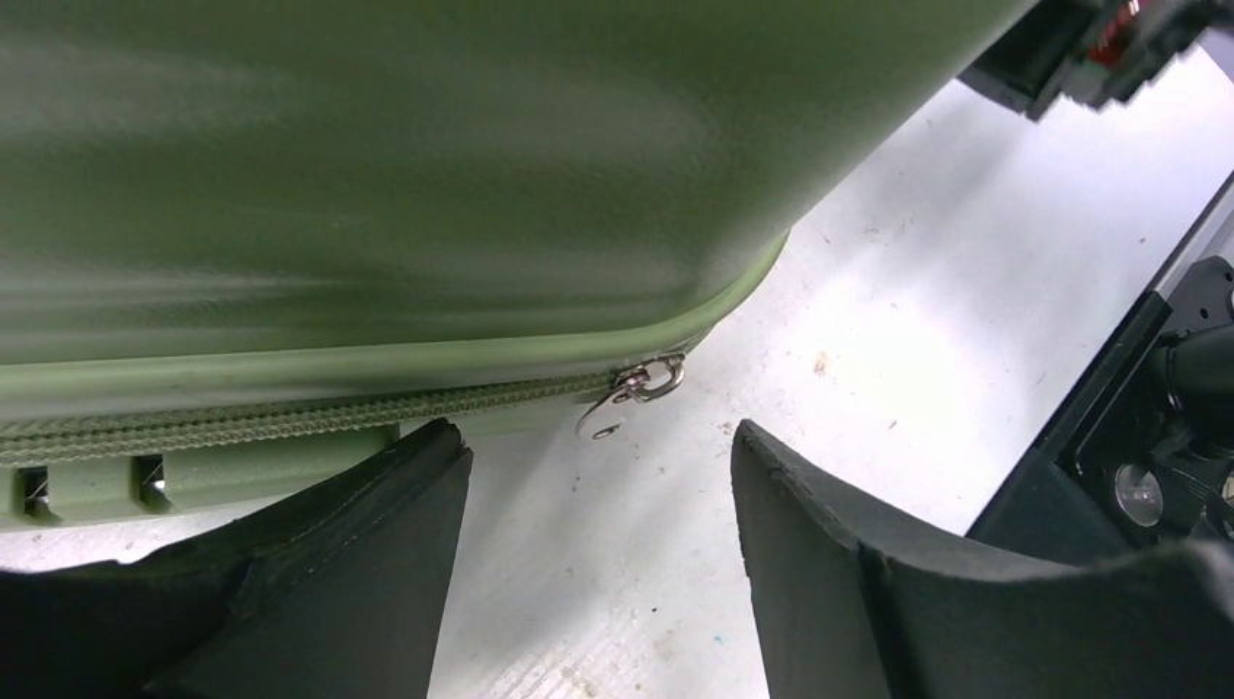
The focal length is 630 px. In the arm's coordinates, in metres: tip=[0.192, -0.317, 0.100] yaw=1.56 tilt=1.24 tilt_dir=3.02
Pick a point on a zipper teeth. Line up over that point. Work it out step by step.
Zipper teeth: pixel (130, 436)
Where the gripper would land: (527, 479)
Gap right in the picture ≈ -0.087 m
Gap up in the picture ≈ -0.012 m (measured in the arm's xy plane; from this camera angle, the point appears above the landing spot)
Picture right, in the arm's axes = (cos(yaw), sin(yaw)) = (cos(1.56), sin(1.56)) = (0.011, 1.000)
Picture up, in the arm's axes = (-sin(yaw), cos(yaw)) = (-1.000, 0.011)
Move = gap right · picture right + gap up · picture up = -0.087 · (0.011, 1.000) + (-0.012) · (-1.000, 0.011) = (0.011, -0.087) m
Goal = tip + move = (0.192, -0.317) + (0.011, -0.087) = (0.203, -0.404) m
Length of the move = √(0.011² + (-0.087)²) = 0.088 m
Lined up before the move (within 0.02 m)? 0.088 ≥ 0.02, so no
